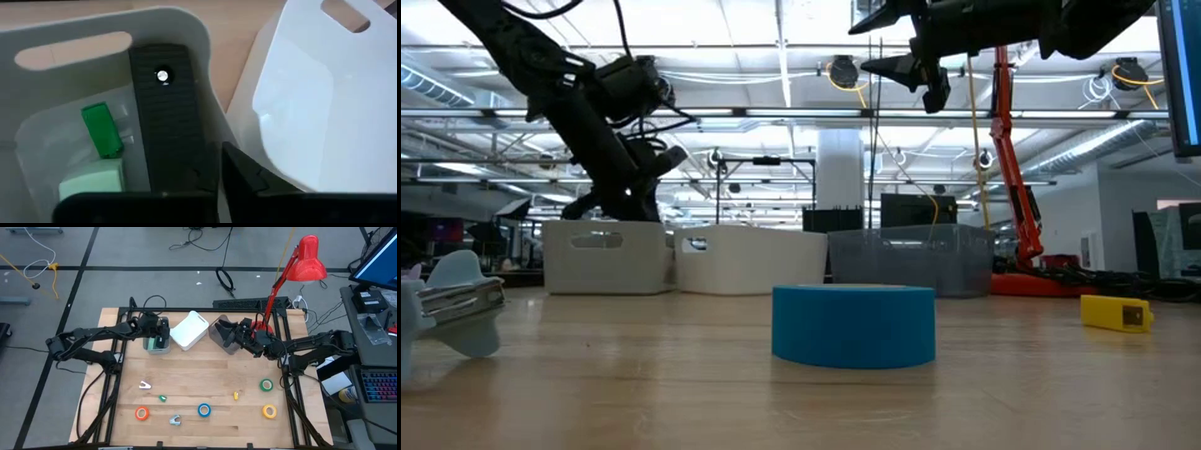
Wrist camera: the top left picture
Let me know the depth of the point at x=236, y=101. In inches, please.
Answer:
7.6 in.
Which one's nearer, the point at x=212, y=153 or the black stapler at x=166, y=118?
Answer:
The point at x=212, y=153.
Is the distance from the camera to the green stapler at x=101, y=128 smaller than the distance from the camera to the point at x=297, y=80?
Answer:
Yep.
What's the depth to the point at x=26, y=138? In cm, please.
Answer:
14.1 cm.
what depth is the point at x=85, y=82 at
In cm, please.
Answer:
13.8 cm.
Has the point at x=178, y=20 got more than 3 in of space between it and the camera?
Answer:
Yep.
